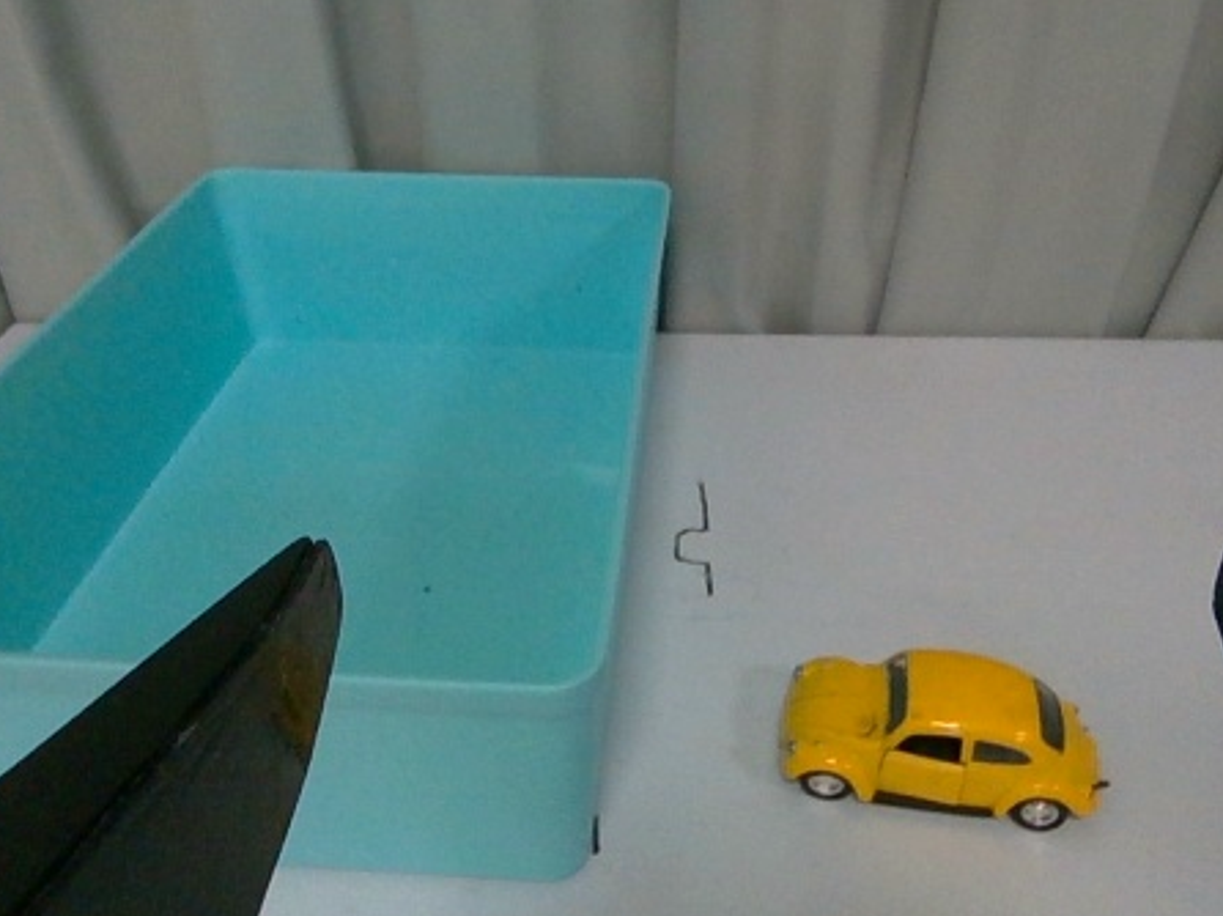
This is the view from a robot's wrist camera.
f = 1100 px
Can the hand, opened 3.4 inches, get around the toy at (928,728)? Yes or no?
yes
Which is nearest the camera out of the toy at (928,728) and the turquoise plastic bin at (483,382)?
For the toy at (928,728) versus the turquoise plastic bin at (483,382), closer to the camera is the toy.
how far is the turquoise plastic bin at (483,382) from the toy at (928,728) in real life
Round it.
The segment joining the toy at (928,728) and the turquoise plastic bin at (483,382) has a length of 30 centimetres.
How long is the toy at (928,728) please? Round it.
Measured along its longest side, the toy at (928,728) is about 10 centimetres.
